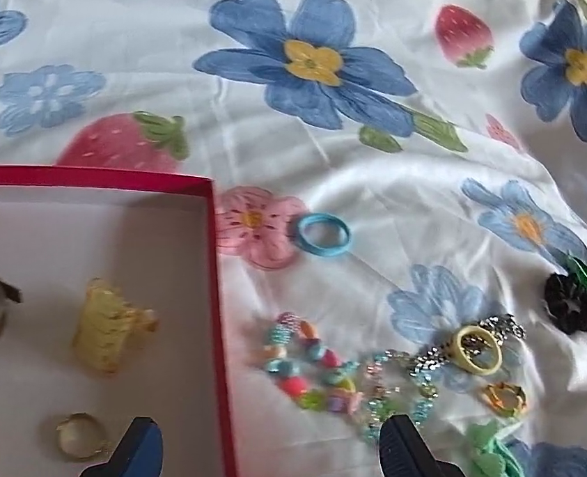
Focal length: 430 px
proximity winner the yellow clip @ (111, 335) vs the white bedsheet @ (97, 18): The yellow clip.
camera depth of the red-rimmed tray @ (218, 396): 17.9cm.
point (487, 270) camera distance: 34.4cm.
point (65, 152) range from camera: 32.2cm.
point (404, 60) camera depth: 58.9cm.
